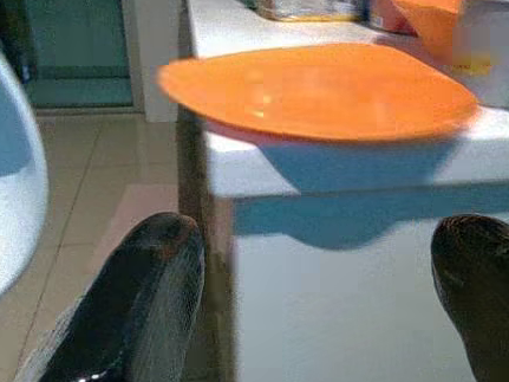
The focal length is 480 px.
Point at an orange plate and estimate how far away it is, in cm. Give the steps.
Pixel: (335, 91)
Endpoints: (167, 92), (470, 92)
Span in the image = 470 - 167 = 303 px
Actual span: about 20.5 cm
Distance from the camera = focal length * actual span / span in the image = 480 * 20.5 / 303 = 32.5 cm
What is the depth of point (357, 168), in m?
0.301
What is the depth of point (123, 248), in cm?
7.9
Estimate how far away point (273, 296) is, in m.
0.364
